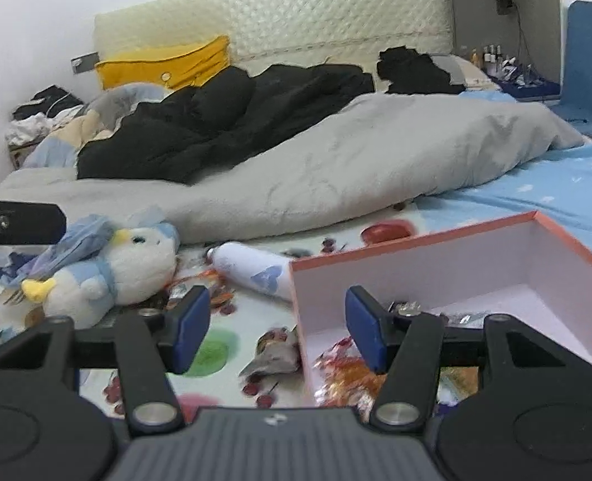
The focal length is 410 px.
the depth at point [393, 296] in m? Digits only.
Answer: 0.51
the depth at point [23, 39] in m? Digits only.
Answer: 1.69
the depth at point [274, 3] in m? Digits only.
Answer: 1.72
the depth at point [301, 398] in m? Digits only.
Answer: 0.43
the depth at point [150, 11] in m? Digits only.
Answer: 1.68
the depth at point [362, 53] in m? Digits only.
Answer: 1.84
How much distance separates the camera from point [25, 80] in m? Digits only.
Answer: 1.74
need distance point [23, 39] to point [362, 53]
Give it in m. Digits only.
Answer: 1.82
